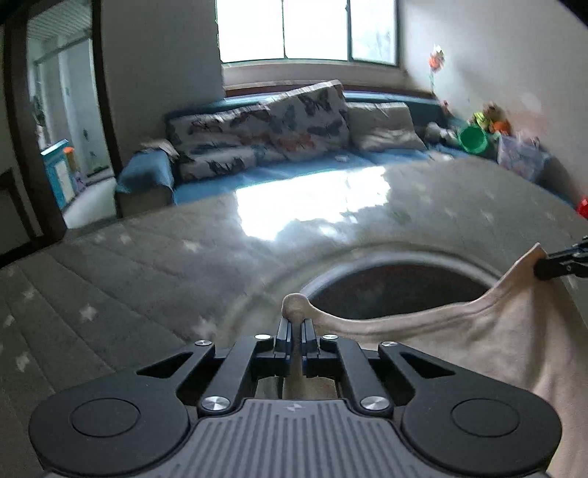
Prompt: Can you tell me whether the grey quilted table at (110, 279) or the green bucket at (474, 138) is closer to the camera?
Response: grey quilted table

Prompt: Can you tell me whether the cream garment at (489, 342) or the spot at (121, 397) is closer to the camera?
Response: spot at (121, 397)

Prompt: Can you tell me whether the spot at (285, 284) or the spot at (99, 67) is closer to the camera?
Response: spot at (285, 284)

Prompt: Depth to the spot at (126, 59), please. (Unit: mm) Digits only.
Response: 1119

